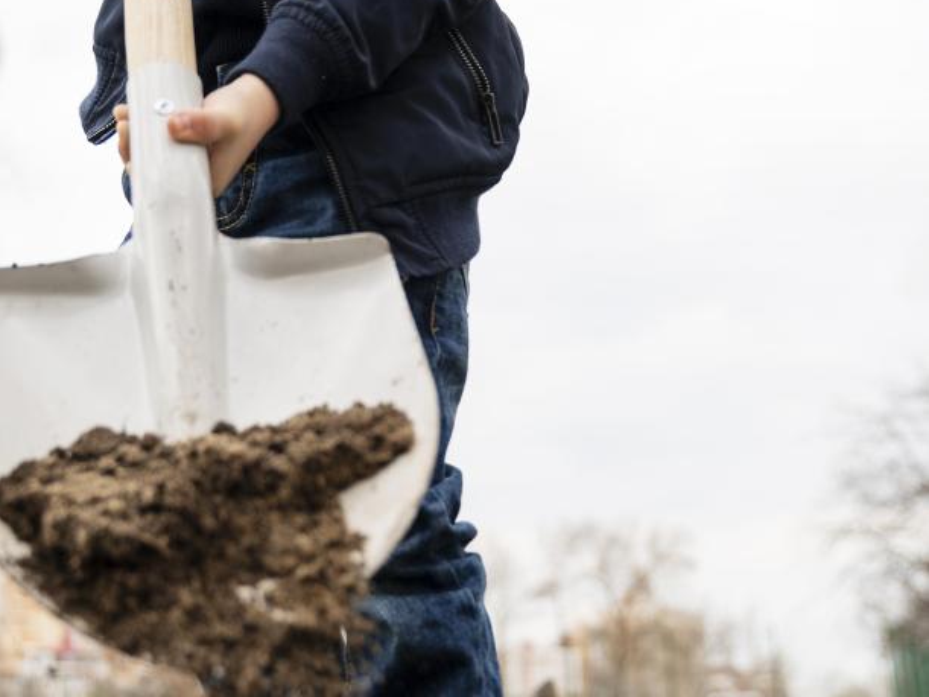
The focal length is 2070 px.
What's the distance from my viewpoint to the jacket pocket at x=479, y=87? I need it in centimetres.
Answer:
roughly 128.5 centimetres
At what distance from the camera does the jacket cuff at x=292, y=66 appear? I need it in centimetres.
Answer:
roughly 118.9 centimetres
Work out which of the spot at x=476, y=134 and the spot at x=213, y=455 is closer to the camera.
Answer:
the spot at x=213, y=455
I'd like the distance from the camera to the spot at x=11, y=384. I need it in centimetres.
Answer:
roughly 116.5 centimetres
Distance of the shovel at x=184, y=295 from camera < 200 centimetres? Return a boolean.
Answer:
true
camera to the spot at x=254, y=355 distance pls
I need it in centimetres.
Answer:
roughly 118.6 centimetres
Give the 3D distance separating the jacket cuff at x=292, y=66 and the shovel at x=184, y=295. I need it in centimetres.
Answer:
roughly 14.6 centimetres
